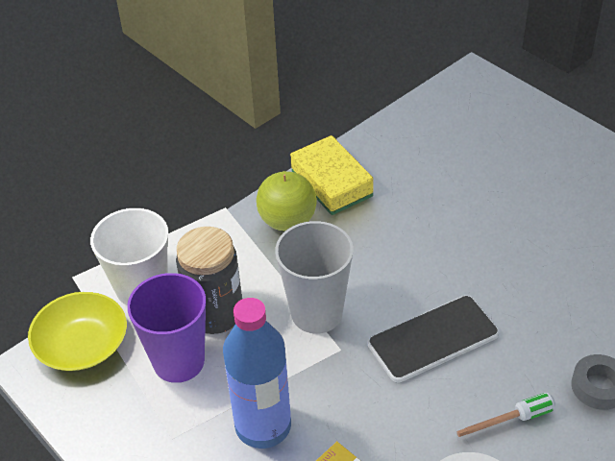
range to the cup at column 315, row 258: 119 centimeters
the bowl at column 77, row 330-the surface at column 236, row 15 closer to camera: the bowl at column 77, row 330
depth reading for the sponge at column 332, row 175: 132 centimeters
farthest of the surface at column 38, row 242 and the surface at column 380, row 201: the surface at column 38, row 242
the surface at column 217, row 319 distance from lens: 116 centimeters
